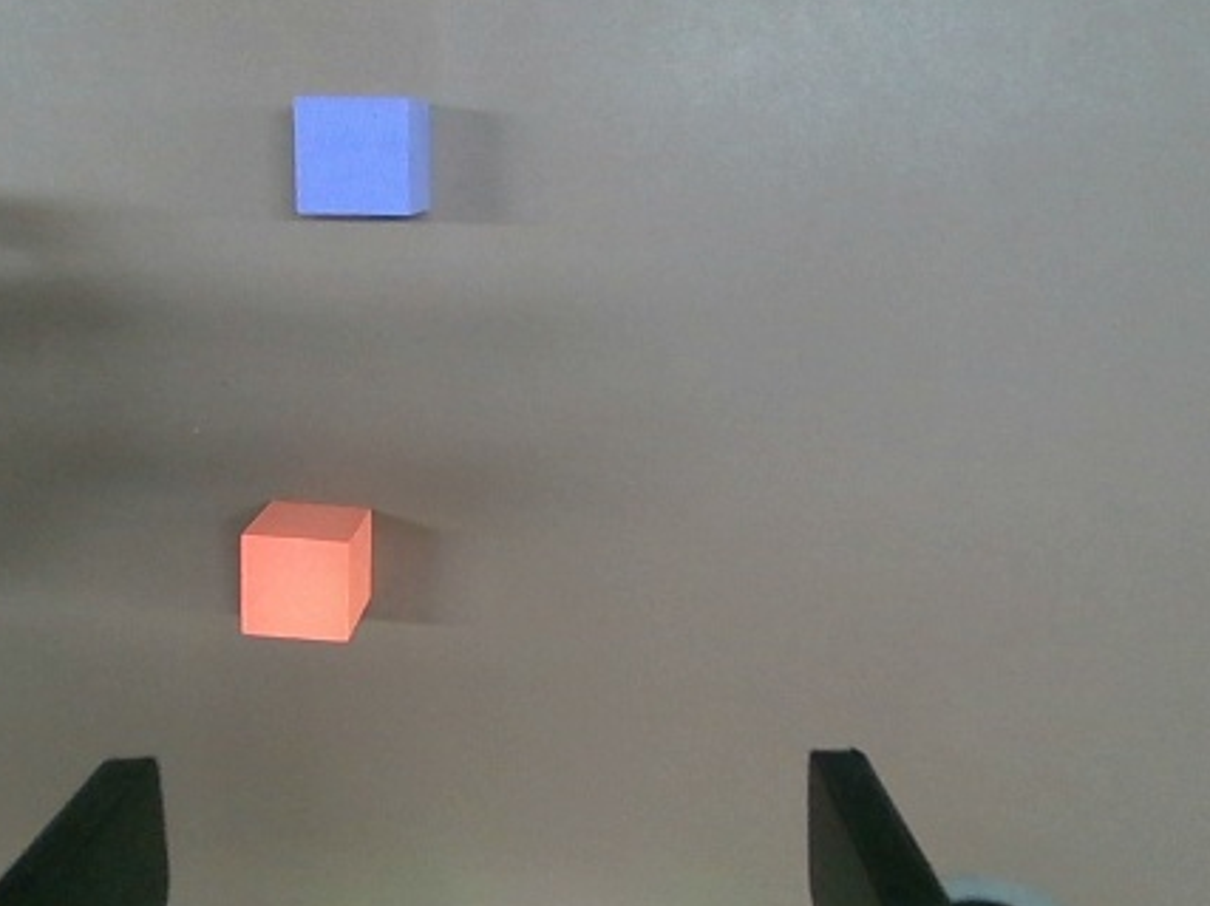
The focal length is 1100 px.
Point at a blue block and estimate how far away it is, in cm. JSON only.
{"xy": [361, 148], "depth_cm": 55.6}
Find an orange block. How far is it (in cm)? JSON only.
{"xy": [304, 553], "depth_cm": 61.3}
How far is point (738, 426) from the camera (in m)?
0.64
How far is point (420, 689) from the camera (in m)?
0.69
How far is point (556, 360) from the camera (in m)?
0.64
